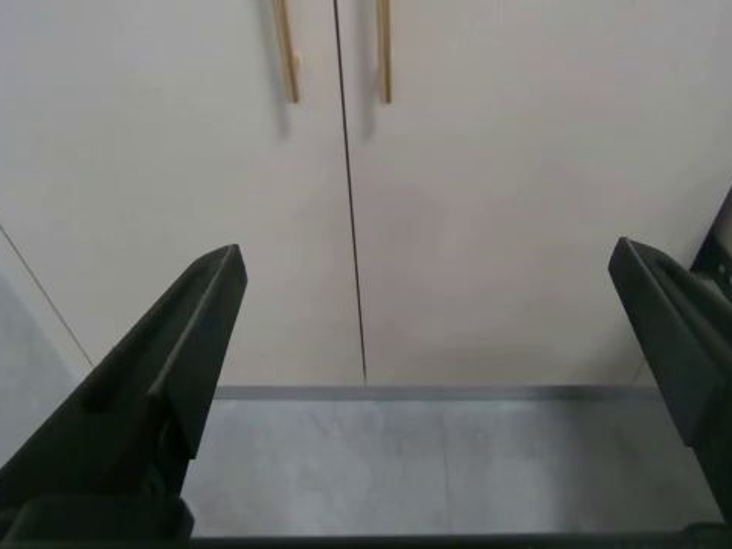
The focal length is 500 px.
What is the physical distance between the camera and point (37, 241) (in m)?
0.57

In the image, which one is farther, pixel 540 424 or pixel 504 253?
pixel 540 424

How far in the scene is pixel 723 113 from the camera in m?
0.44

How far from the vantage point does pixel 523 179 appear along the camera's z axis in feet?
1.64

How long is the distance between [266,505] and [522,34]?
2.353 ft

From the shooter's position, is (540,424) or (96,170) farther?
(540,424)

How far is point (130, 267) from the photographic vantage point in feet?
1.96

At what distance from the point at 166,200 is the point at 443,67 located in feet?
1.03

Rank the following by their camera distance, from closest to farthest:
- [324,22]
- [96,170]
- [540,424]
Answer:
[324,22]
[96,170]
[540,424]

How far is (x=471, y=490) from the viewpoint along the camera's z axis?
2.476ft

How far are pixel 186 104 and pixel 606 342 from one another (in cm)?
60.2

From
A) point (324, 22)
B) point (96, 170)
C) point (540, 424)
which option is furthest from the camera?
point (540, 424)

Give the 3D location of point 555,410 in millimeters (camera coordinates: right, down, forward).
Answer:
(336, 241, 847)

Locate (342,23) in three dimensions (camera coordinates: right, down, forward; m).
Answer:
(-0.018, -0.205, 0.406)

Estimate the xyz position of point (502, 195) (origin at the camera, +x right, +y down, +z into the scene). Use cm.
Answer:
(14.5, -8.3, 51.5)

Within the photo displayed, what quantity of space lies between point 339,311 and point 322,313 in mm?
22

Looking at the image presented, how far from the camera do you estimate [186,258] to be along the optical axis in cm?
58.9

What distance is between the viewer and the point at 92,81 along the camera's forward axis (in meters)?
0.45

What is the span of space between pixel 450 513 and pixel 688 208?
53.4cm

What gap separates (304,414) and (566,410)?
46.4 cm

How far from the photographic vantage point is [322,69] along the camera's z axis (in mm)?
432

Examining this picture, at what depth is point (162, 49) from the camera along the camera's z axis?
0.42m

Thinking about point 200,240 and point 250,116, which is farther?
point 200,240
